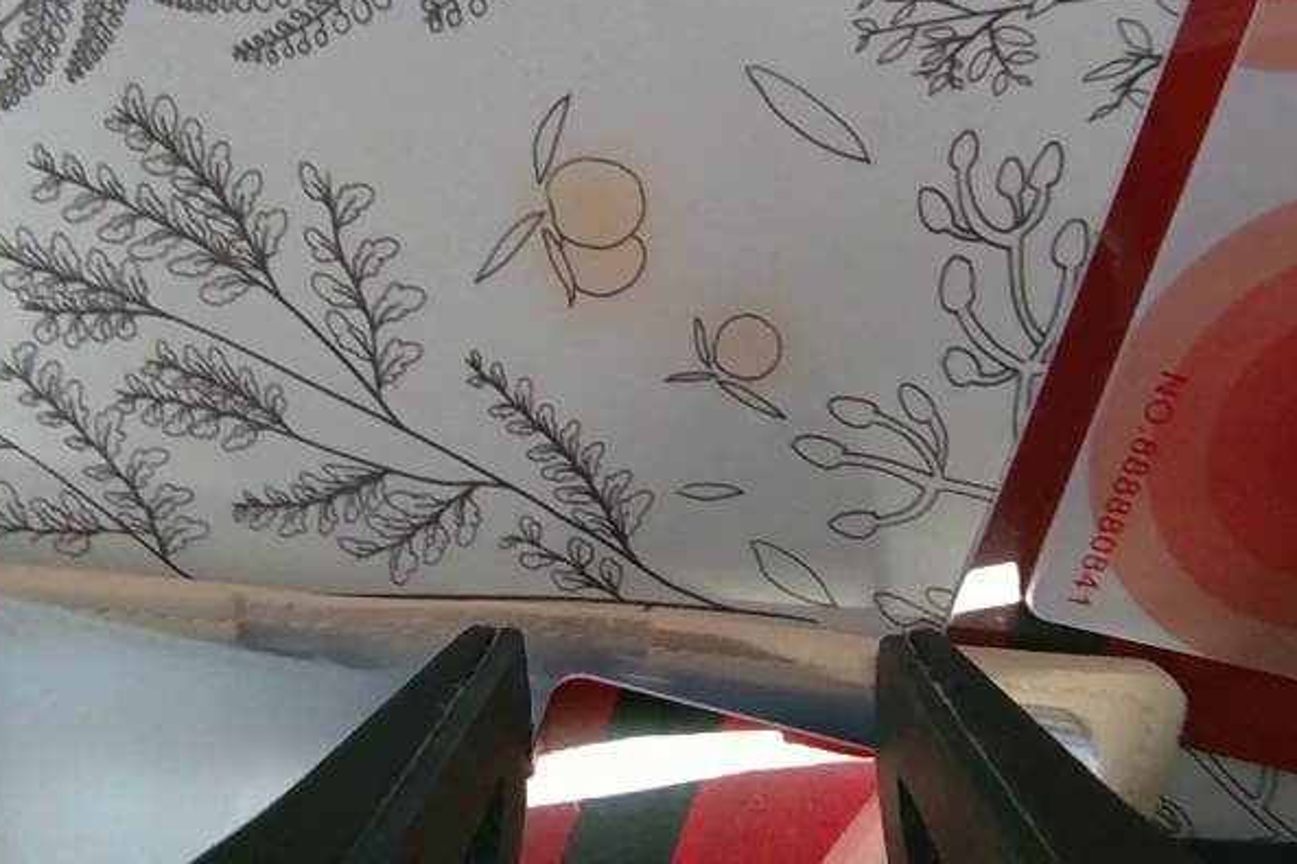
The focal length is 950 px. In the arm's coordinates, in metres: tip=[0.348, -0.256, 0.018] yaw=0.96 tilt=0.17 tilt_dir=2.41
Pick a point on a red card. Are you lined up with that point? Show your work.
Red card: pixel (700, 803)
Where the gripper would land: (707, 645)
Offset right in the image ≈ -0.002 m
Offset up in the image ≈ -0.018 m
Image right, in the arm's axes = (cos(yaw), sin(yaw)) = (cos(0.96), sin(0.96)) = (0.574, 0.819)
Image up, in the arm's axes = (-sin(yaw), cos(yaw)) = (-0.819, 0.574)
Move = offset right × image right + offset up × image up = -0.002 × (0.574, 0.819) + (-0.018) × (-0.819, 0.574) = (0.014, -0.012) m
Goal = tip + move = (0.348, -0.256) + (0.014, -0.012) = (0.362, -0.268) m
Length of the move = √(0.014² + (-0.012)²) = 0.018 m
Lined up (within 0.02 m)? 0.018 < 0.02, so yes
